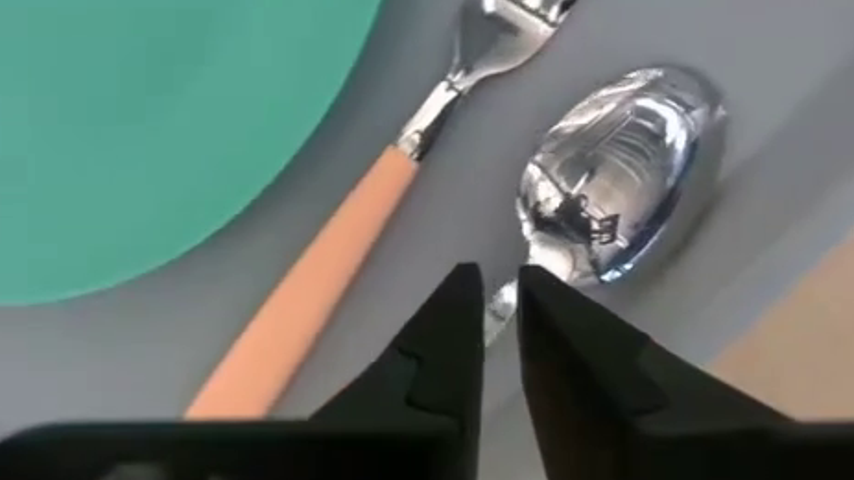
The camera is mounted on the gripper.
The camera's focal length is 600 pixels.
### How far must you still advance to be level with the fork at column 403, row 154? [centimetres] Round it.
6

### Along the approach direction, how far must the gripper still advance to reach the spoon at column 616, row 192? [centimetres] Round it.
5

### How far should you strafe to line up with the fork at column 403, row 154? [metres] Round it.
0.02 left

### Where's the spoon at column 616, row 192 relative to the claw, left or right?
right

